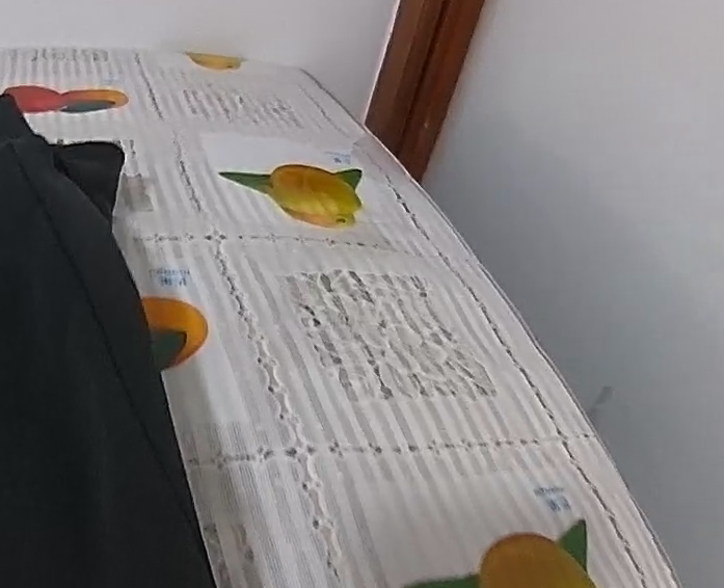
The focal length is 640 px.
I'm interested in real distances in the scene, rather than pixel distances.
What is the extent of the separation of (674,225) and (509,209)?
0.159m

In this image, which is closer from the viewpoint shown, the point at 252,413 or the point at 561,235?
the point at 252,413

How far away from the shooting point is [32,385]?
158 mm

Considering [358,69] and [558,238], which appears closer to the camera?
[558,238]

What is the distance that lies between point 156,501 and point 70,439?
0.030 metres

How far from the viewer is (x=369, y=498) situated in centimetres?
19.9

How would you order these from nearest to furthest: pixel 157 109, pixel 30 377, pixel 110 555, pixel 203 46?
pixel 110 555 < pixel 30 377 < pixel 157 109 < pixel 203 46

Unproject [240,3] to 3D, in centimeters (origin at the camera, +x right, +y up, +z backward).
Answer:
(-9.0, 26.5, -53.0)

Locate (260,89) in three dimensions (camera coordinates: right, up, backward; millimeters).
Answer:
(-69, 158, -474)

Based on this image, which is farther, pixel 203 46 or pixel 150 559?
pixel 203 46

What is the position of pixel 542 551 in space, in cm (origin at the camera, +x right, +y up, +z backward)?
(6.7, -8.5, -20.8)

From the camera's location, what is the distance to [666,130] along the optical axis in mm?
387

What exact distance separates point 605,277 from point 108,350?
1.184 feet

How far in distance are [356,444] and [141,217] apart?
14.7 cm

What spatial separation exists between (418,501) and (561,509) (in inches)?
2.48

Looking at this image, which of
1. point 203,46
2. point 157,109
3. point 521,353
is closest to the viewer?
point 521,353

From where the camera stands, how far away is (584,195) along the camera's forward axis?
453 millimetres

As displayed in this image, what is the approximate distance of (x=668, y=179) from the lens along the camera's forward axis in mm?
389

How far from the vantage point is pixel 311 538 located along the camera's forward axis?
0.179 meters

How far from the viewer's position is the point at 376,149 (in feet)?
1.433

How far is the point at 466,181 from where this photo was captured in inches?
22.21

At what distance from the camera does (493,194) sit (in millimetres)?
536

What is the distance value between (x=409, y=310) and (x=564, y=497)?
10.6cm
